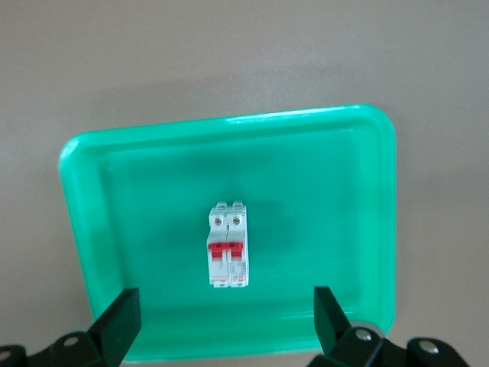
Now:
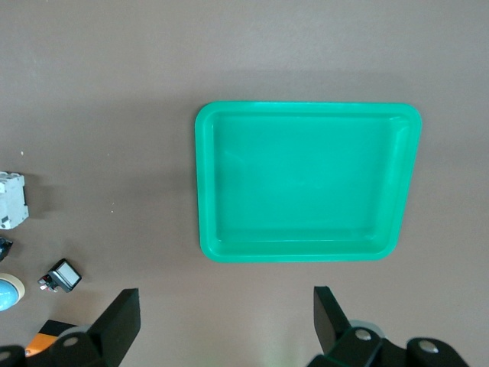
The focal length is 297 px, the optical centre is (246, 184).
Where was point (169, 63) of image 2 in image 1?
[22, 88]
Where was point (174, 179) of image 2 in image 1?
[57, 246]
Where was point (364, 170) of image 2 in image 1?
[326, 210]
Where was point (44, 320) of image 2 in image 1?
out of view
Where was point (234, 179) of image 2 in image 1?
[139, 239]
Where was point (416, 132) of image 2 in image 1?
[391, 145]
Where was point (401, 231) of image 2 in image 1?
[401, 294]
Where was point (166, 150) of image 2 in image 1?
[40, 206]
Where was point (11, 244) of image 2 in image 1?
out of view
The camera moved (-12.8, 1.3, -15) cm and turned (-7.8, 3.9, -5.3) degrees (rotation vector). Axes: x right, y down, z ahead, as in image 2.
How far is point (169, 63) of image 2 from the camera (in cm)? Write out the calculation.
In image 1: (22, 88)
Lens distortion: small
Corrected for the turn = (22, 88) rotated by (7.8, -3.9, 5.3) degrees = (-14, 9)
Shift in x = -14 - 169 = -183 px
Pixels from centre = -14 - 246 = -260 px
Depth = (focal length · move right - pixels from centre · move ahead) / shift = (297 · (-12.8) - (-260) · (-15)) / (-183) = (-3801.6 - 3900) / (-183) = -7701.6 / (-183) = 42.1 cm
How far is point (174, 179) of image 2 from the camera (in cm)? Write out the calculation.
In image 1: (57, 246)
Lens distortion: small
Corrected for the turn = (57, 246) rotated by (7.8, -3.9, 5.3) degrees = (27, 188)
Shift in x = 27 - 174 = -147 px
Pixels from centre = 27 - 246 = -219 px
Depth = (focal length · move right - pixels from centre · move ahead) / shift = (297 · (-12.8) - (-219) · (-15)) / (-147) = (-3801.6 - 3285) / (-147) = -7086.6 / (-147) = 48.2 cm
